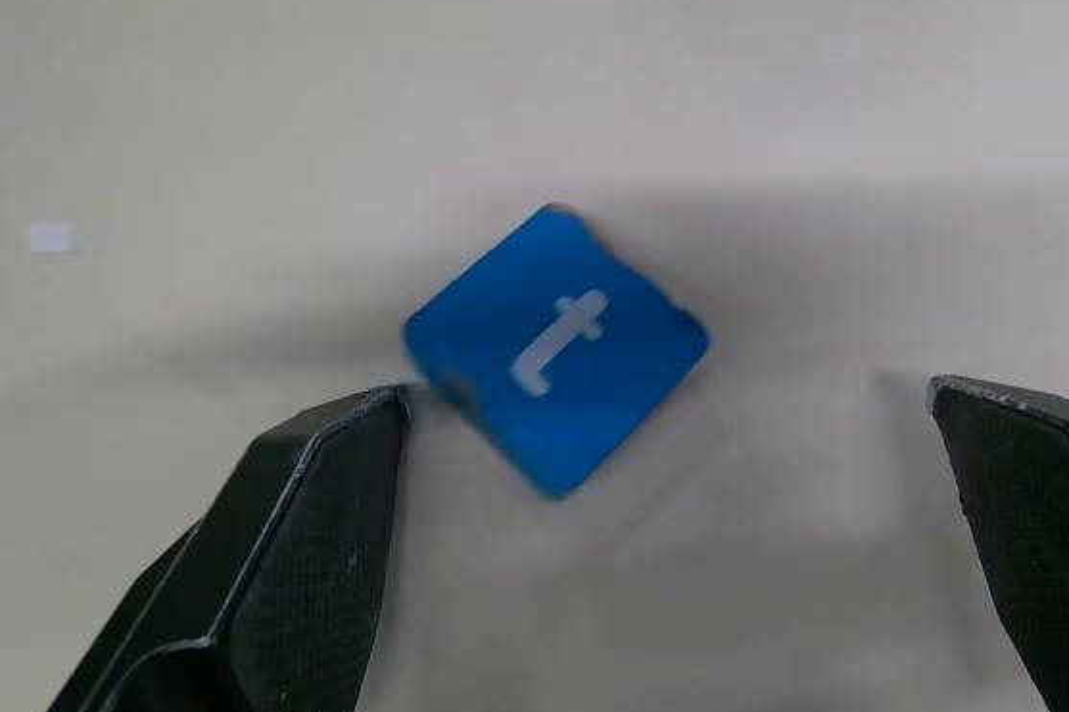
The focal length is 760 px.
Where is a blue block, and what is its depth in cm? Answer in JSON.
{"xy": [551, 342], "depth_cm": 10.0}
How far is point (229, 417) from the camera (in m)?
0.097
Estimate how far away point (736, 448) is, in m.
0.107
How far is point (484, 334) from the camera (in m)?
0.099
